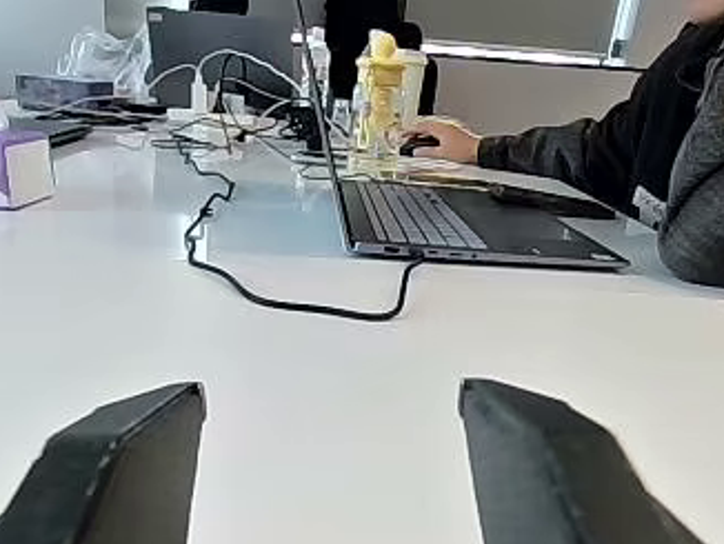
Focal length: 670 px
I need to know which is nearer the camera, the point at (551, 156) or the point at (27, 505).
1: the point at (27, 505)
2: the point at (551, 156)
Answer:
1
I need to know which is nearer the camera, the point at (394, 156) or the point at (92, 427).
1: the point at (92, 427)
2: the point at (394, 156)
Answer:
1
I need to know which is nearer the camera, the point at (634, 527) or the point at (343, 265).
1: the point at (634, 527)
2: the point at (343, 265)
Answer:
1
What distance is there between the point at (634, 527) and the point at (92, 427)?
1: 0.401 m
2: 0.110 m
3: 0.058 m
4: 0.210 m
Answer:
3
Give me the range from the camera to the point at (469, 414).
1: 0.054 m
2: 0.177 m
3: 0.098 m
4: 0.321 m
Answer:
3
